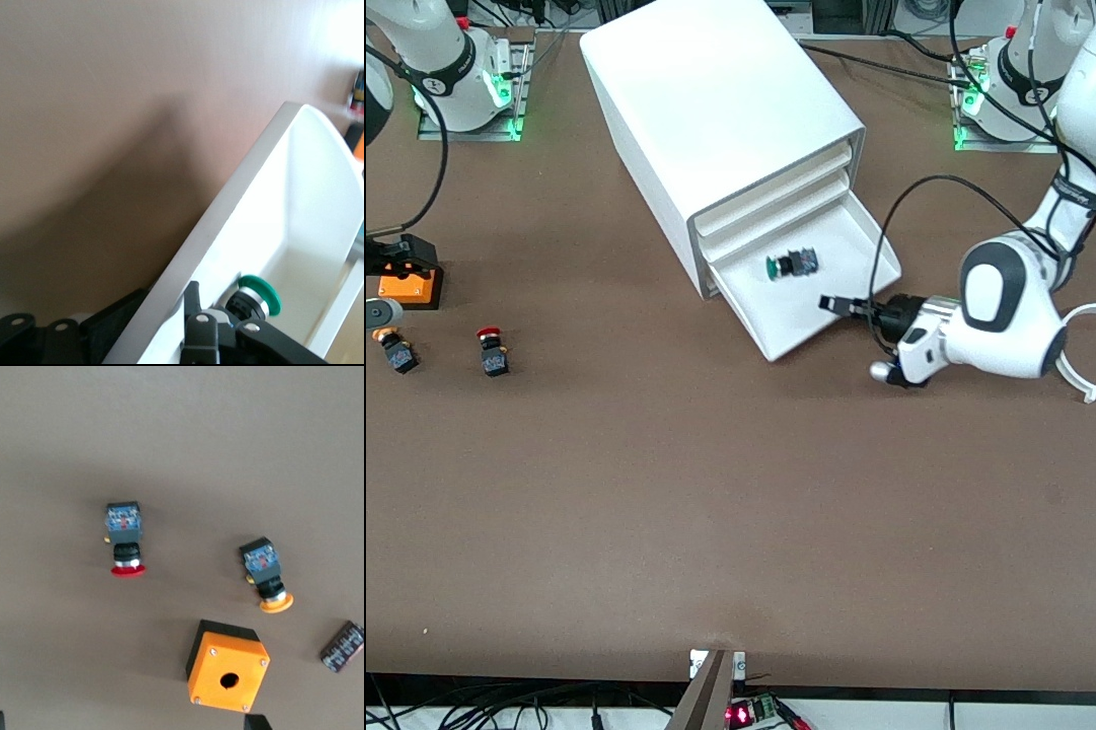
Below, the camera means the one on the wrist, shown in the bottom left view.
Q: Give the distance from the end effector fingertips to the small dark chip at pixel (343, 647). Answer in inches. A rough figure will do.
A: 16 inches
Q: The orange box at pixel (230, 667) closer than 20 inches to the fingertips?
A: Yes
